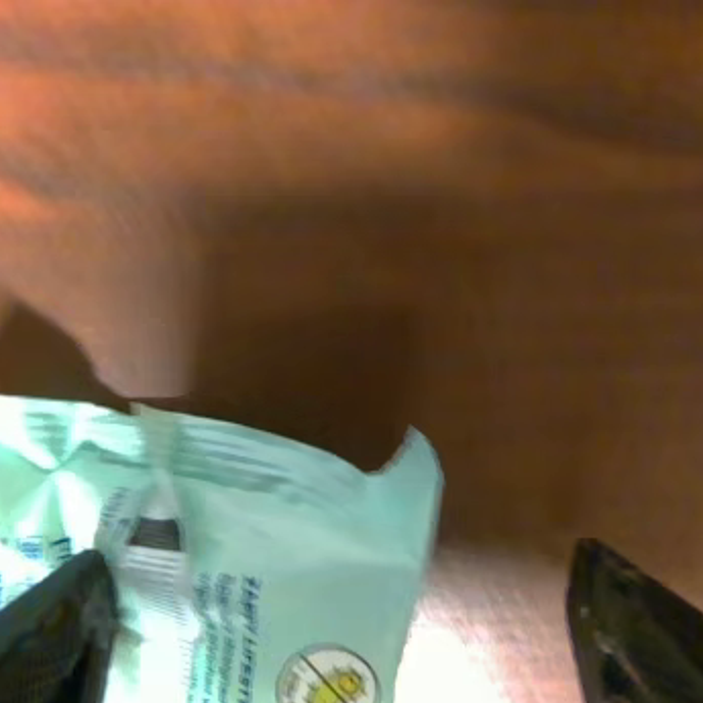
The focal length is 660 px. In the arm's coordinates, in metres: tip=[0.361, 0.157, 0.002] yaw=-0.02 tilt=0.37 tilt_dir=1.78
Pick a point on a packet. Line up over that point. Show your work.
Packet: pixel (265, 543)
Going straight down, the gripper lands at: (328, 606)
Gap right in the image ≈ -0.009 m
Gap up in the image ≈ 0.009 m
Image right, in the arm's axes = (cos(yaw), sin(yaw)) = (cos(-0.02), sin(-0.02)) = (1.000, -0.020)
Image up, in the arm's axes = (-sin(yaw), cos(yaw)) = (0.020, 1.000)
Move = gap right × image right + gap up × image up = -0.009 × (1.000, -0.020) + 0.009 × (0.020, 1.000) = (-0.009, 0.009) m
Target = tip + move = (0.361, 0.157) + (-0.009, 0.009) = (0.352, 0.166) m
Distance to move = √((-0.009)² + 0.009²) = 0.013 m
Lined up already (within 0.02 m)? 0.013 < 0.02, so yes
